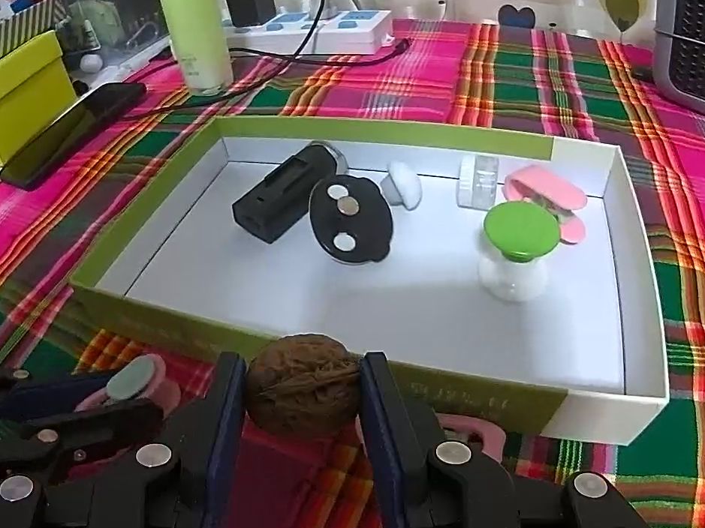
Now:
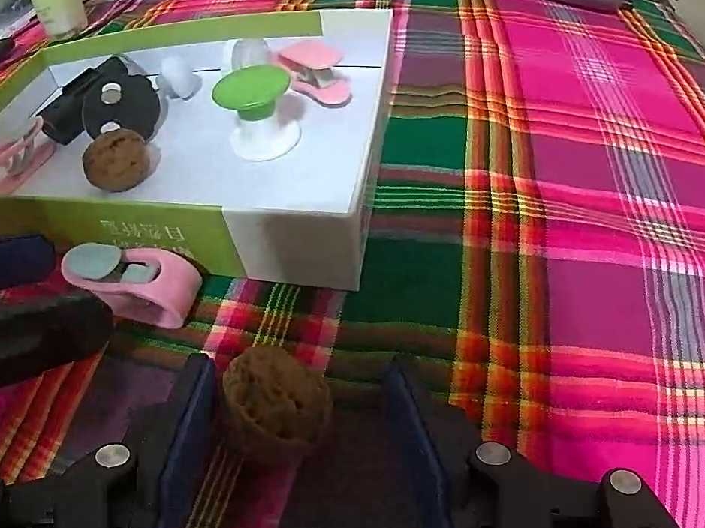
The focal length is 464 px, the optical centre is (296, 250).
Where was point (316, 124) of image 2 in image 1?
[558, 263]
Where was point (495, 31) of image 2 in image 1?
[671, 156]
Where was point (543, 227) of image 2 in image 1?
out of view
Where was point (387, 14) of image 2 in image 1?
[615, 151]
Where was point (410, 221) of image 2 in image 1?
hidden
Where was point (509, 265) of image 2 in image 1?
out of view
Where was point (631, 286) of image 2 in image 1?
out of view
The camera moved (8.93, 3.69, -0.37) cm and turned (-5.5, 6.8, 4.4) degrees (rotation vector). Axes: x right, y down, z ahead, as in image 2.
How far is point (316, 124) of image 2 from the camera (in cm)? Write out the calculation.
Same point in image 1: (558, 263)
Lens distortion: too large to triangulate
Depth ≈ 20.8 cm
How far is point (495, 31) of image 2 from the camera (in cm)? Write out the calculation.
Same point in image 1: (671, 156)
Lens distortion: too large to triangulate
Depth ≈ 25.8 cm
